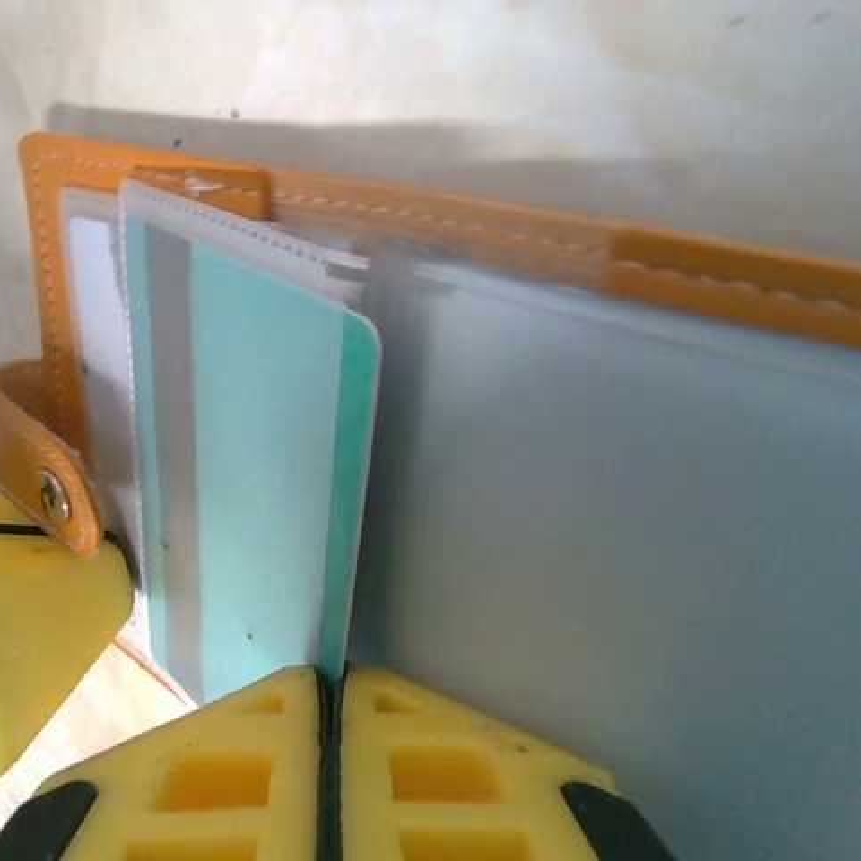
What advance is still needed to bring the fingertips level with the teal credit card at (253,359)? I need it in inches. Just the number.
0.5
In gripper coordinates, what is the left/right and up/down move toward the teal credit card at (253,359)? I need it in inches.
left: 0.4; up: 1.7
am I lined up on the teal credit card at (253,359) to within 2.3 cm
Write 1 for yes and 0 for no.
0
